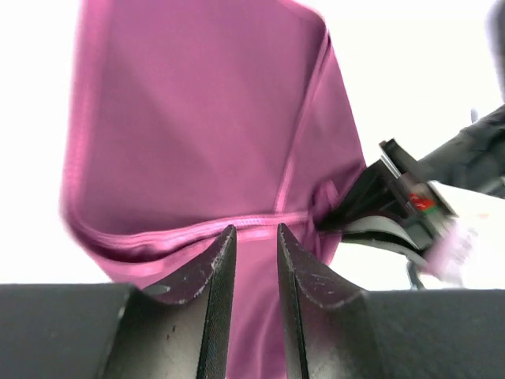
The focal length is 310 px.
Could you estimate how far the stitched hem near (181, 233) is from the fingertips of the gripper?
approx 3 in
